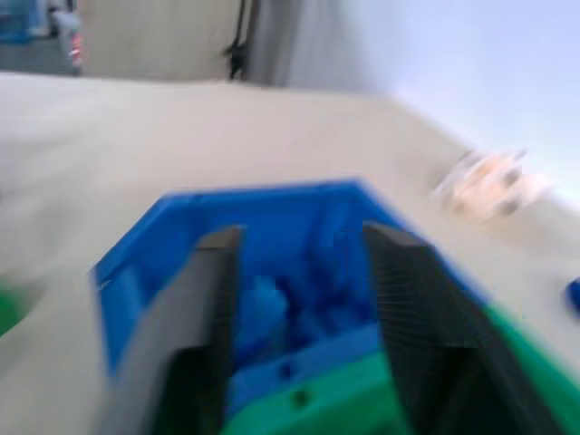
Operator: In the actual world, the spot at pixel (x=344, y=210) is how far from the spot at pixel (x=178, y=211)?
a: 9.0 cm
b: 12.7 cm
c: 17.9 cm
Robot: b
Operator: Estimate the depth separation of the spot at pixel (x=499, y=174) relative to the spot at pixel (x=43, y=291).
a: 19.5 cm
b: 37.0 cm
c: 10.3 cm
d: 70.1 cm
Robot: a
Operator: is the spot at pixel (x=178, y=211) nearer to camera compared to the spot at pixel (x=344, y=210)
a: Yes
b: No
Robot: a
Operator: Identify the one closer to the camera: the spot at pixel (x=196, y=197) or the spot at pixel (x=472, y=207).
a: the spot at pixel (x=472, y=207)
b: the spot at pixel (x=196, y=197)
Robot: b
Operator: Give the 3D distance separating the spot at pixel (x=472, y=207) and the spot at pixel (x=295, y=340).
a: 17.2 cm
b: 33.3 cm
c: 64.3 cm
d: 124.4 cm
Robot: b
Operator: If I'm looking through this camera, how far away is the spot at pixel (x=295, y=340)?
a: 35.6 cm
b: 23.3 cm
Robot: b
